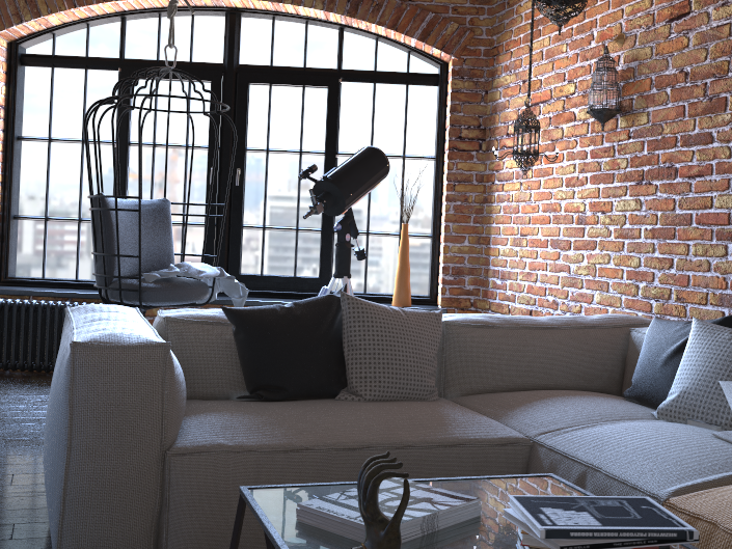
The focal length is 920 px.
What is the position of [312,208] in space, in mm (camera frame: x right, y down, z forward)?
(-285, -351, 4850)

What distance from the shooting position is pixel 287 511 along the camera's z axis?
1839 mm

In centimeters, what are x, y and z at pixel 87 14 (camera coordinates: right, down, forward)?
(-180, -169, 590)

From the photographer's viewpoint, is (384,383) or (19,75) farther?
(19,75)

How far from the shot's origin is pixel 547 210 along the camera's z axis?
5066mm

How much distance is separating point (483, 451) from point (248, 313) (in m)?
0.92

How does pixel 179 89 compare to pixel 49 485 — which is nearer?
pixel 49 485

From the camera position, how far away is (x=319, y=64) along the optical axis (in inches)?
1707

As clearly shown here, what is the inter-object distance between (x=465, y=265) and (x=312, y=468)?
3.41 metres

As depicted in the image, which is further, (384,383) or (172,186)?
(172,186)

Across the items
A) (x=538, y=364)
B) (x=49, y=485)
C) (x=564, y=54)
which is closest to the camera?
(x=49, y=485)

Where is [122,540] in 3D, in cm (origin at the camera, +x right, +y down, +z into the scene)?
(-64, 70, 245)

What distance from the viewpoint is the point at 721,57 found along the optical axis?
375cm

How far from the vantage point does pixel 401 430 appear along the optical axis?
110 inches

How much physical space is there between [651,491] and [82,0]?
4.80 m

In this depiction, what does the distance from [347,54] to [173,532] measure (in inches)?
1668

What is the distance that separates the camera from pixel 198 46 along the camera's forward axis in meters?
42.7

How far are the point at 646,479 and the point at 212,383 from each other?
151 cm

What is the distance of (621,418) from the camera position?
3015mm

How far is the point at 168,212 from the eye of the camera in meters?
4.73

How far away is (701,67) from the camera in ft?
12.7

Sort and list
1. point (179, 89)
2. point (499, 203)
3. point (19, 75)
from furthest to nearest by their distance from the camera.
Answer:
point (179, 89) → point (19, 75) → point (499, 203)

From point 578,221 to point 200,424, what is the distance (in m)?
2.68
